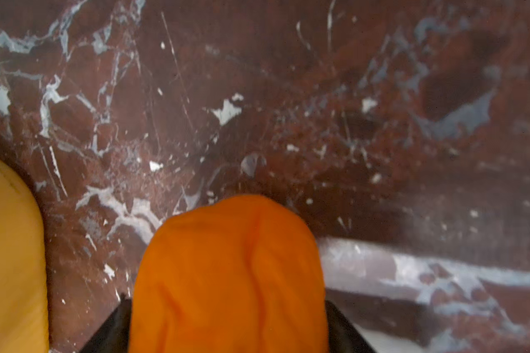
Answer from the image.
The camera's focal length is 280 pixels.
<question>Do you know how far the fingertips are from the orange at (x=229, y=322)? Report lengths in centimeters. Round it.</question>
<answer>3 centimeters</answer>
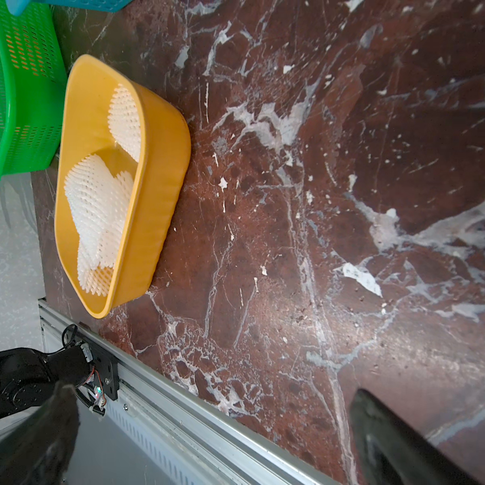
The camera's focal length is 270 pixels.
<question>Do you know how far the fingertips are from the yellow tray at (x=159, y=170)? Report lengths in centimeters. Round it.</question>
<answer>19 centimeters</answer>
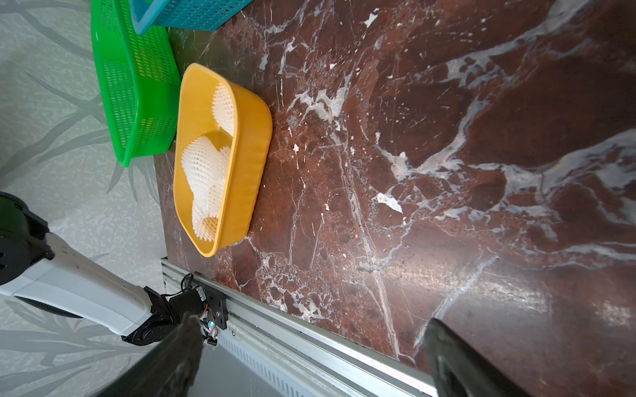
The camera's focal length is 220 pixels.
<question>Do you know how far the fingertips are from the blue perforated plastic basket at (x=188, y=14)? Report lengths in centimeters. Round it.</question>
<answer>39 centimeters</answer>
